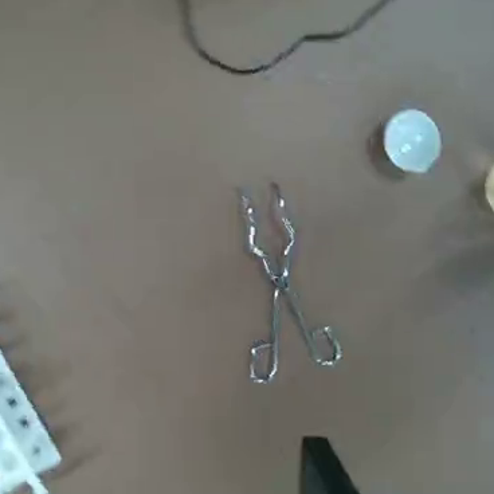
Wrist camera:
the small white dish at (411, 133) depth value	58.8 cm
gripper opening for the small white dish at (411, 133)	7.2 cm
